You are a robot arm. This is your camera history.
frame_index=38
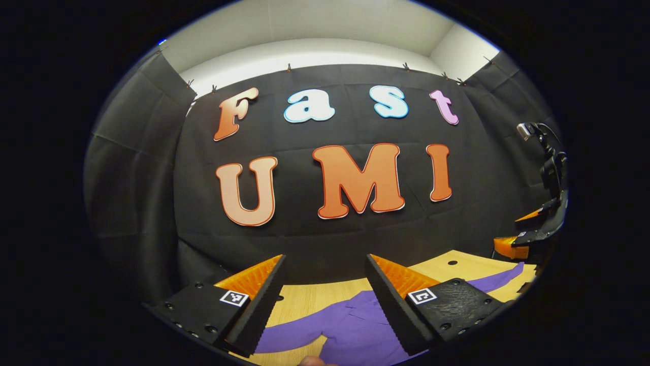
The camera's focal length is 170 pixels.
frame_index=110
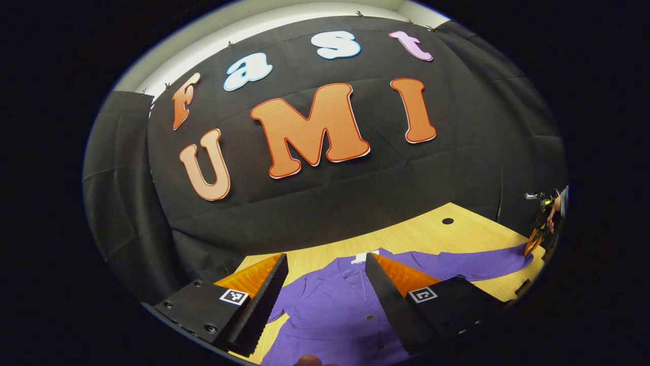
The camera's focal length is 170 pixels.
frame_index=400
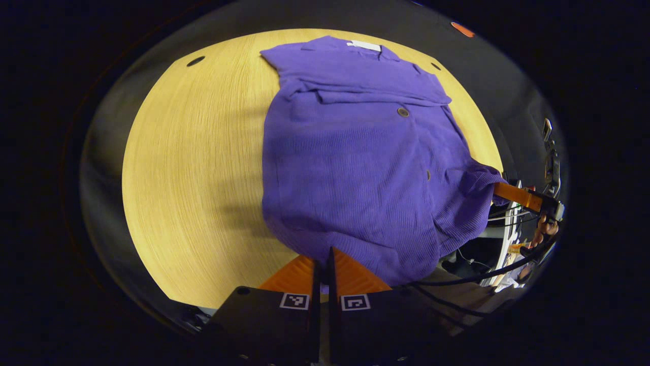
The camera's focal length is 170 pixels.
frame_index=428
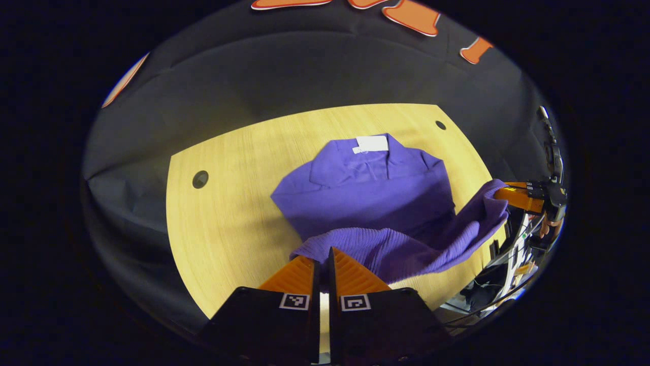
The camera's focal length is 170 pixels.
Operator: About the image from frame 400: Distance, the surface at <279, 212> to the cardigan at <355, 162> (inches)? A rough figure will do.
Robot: ~5 inches.
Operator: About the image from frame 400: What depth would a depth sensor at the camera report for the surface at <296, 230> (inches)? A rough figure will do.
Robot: ~7 inches.
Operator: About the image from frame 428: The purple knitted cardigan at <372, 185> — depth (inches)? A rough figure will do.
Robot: ~14 inches.
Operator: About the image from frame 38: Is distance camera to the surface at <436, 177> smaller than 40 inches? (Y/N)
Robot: Y.
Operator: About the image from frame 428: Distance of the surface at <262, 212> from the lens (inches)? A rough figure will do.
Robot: ~13 inches.
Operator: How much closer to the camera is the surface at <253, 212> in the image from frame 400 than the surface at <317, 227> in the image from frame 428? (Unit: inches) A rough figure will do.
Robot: 5 inches.
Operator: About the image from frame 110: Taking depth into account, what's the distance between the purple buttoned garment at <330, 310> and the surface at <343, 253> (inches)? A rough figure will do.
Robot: ~13 inches.
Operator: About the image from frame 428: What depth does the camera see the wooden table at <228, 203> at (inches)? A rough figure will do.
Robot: ~13 inches.
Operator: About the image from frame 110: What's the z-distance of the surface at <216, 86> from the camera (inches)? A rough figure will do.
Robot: ~19 inches.
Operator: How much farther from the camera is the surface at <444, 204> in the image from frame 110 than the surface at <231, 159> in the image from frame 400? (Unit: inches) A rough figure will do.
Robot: 19 inches.
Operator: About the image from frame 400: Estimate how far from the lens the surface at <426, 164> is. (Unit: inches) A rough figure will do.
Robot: ~9 inches.
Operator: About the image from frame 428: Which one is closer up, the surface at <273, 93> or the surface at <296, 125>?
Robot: The surface at <273, 93>.
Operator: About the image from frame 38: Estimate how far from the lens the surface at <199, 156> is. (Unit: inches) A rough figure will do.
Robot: ~27 inches.
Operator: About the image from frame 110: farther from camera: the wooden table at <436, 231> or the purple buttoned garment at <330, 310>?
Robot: The wooden table.
